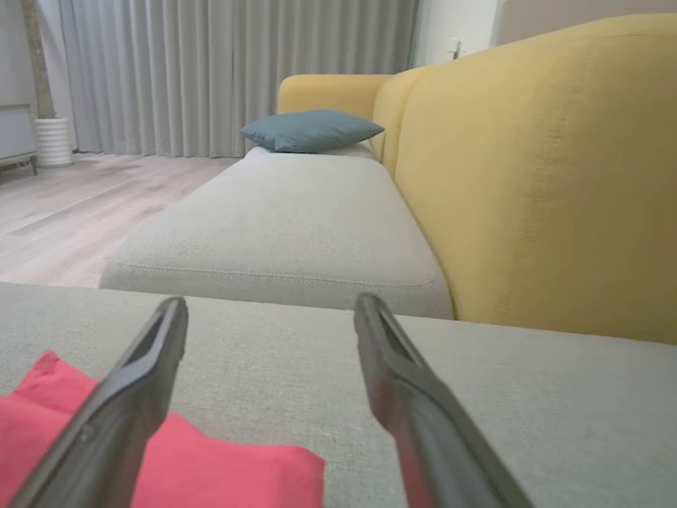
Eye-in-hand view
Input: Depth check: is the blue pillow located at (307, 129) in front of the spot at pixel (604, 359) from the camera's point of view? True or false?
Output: false
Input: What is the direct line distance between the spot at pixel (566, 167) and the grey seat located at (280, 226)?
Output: The segment joining the spot at pixel (566, 167) and the grey seat located at (280, 226) has a length of 41.0 cm.
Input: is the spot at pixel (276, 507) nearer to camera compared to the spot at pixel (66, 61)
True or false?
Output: true
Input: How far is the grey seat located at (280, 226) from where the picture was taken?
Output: Measured from the camera, the grey seat located at (280, 226) is 71.9 cm away.
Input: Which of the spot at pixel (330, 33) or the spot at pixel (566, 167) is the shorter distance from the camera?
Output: For the spot at pixel (330, 33) versus the spot at pixel (566, 167), closer to the camera is the spot at pixel (566, 167).
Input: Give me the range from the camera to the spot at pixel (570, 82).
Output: The range from the camera to the spot at pixel (570, 82) is 49.6 cm.
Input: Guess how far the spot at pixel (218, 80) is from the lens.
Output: Looking through the camera, the spot at pixel (218, 80) is about 352.9 cm away.
